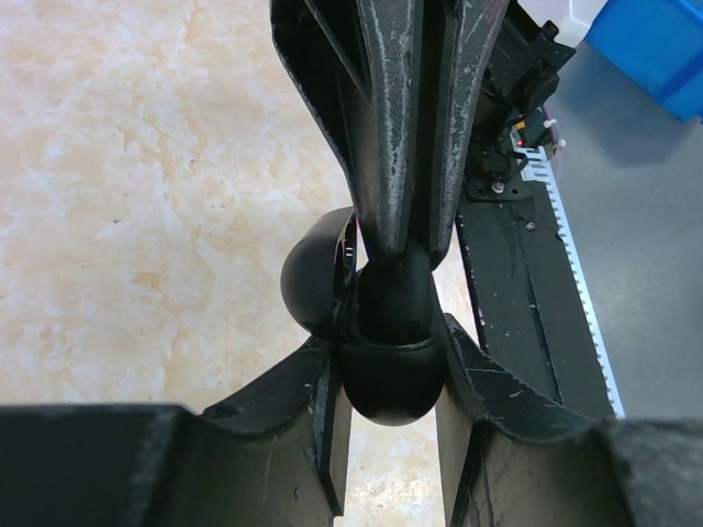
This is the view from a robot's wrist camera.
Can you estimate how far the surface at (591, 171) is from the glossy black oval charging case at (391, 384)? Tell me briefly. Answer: approx 0.537 m
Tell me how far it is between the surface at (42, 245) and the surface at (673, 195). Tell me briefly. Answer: Close to 0.661 m.
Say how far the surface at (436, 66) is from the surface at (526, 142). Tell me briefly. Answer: The distance is about 0.496 m.
